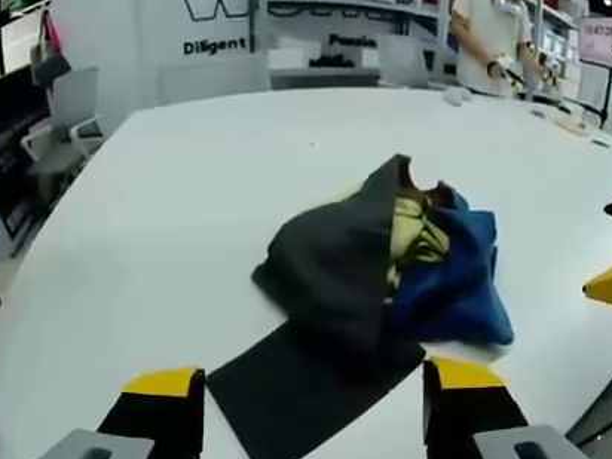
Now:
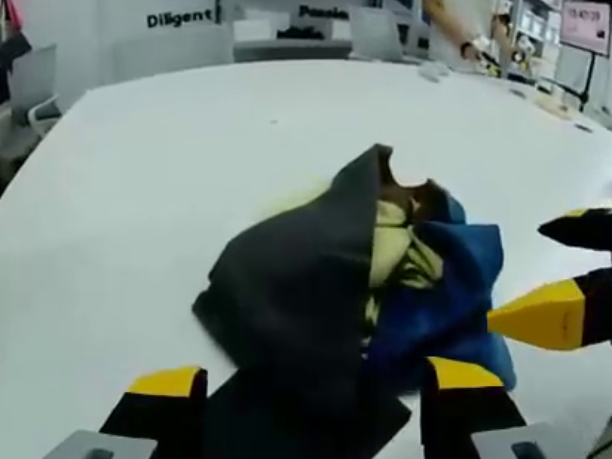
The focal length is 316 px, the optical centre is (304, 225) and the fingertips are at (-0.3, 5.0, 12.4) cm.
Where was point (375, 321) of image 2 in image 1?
[396, 284]
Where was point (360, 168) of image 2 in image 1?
[384, 173]
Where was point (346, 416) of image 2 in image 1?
[371, 355]
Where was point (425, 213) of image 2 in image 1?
[436, 204]
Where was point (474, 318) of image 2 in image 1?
[475, 281]
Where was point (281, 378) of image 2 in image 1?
[320, 325]
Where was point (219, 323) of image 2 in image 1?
[274, 284]
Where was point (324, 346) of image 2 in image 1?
[354, 302]
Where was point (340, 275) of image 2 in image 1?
[368, 250]
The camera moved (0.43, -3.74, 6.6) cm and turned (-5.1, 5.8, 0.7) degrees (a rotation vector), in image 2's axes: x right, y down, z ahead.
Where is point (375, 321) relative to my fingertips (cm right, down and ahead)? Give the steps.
Match in image 1: (396, 284)
Lens distortion: small
With the camera's turn undone = (396, 284) rotated by (5.1, -5.8, -0.7) degrees = (362, 253)
Shift in y = 253 − 321 = -68 px
Pixels from centre = 253 − 225 = 28 px
Depth = (focal length × move down − pixels from centre × move ahead) ÷ shift = (316 × (-3.74) − 28 × 6.6) ÷ (-68) = (-1181.84 − 184.8) ÷ (-68) = -1366.64 ÷ (-68) = 20.1 cm
Right of the camera ≈ 4.7 cm
Down from the camera ≈ 6.4 cm
Offset = (right, down, depth) − fingertips = (4.7, 6.4, 20.1) − (-0.3, 5.0, 12.4) = (5.0, 1.4, 7.7) cm
Would closing now pinch that exact spot? no
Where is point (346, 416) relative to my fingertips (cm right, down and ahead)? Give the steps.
Match in image 1: (371, 355)
Lens distortion: too large to triangulate
Depth by eye ≈ 14.9 cm
Right of the camera ≈ 2.3 cm
Down from the camera ≈ 10.5 cm
Offset = (right, down, depth) − fingertips = (2.3, 10.5, 14.9) − (-0.3, 5.0, 12.4) = (2.6, 5.5, 2.5) cm
Would closing now pinch that exact spot? no
